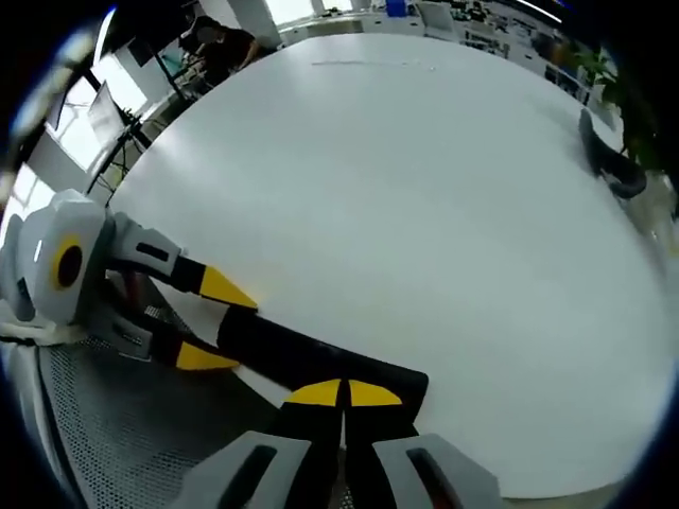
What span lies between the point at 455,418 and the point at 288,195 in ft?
0.80

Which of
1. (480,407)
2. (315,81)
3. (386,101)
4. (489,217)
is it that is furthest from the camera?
(315,81)

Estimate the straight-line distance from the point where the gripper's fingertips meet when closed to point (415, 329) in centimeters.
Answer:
4.8

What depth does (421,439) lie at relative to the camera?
0.172ft

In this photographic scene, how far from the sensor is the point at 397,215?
0.18 meters

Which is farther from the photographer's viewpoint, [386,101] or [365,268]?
[386,101]

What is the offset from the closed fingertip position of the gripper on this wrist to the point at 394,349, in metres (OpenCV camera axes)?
(0.025, -0.001, 0.019)

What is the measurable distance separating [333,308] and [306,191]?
12.0cm

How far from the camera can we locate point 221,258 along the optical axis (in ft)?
0.66

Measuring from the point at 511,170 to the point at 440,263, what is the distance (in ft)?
0.52

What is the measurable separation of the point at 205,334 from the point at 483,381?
0.23 metres

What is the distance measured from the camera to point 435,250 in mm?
166

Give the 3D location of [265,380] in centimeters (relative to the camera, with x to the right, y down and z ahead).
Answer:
(-5.7, 8.1, 14.7)

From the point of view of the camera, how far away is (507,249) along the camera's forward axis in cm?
15.4

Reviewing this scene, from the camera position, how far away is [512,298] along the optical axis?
5.50 inches

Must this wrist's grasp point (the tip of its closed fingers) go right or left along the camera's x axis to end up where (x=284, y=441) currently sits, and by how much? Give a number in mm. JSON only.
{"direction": "left", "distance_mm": 28}

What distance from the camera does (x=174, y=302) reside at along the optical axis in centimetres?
19.2

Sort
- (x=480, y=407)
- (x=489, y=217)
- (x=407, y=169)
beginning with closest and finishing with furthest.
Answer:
1. (x=480, y=407)
2. (x=489, y=217)
3. (x=407, y=169)

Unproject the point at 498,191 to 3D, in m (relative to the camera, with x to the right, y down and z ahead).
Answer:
(0.157, -0.081, 0.174)

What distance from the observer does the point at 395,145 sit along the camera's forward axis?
0.21 metres

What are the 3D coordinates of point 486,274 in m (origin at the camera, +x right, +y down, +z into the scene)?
(0.115, 0.002, 0.151)

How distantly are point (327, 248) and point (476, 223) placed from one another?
133 mm

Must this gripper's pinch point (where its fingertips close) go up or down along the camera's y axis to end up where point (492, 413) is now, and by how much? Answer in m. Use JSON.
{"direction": "down", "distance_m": 0.050}

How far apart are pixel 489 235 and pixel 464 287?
0.06m

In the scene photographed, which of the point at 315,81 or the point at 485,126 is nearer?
the point at 485,126

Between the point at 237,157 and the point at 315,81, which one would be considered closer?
the point at 237,157

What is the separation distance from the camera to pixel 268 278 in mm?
184
